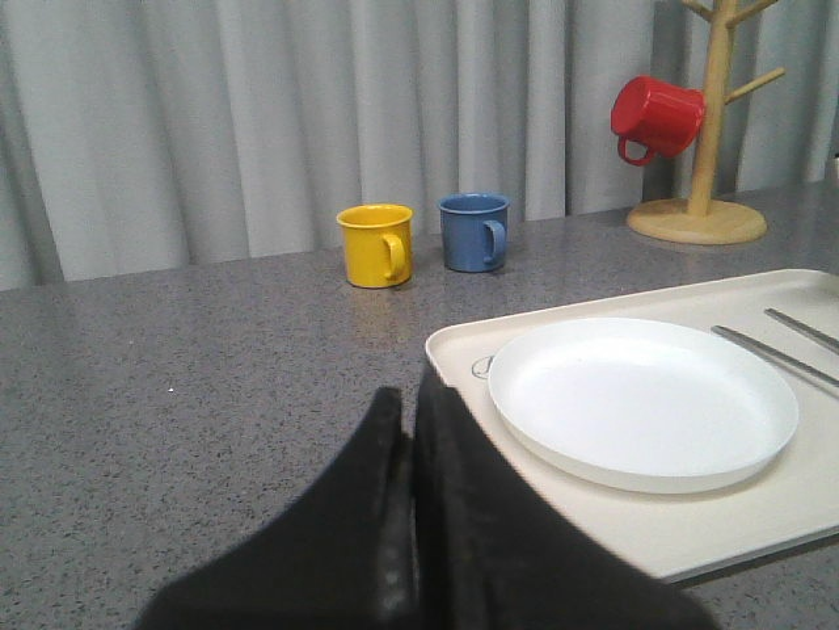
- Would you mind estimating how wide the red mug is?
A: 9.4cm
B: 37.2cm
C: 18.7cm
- A: 9.4cm
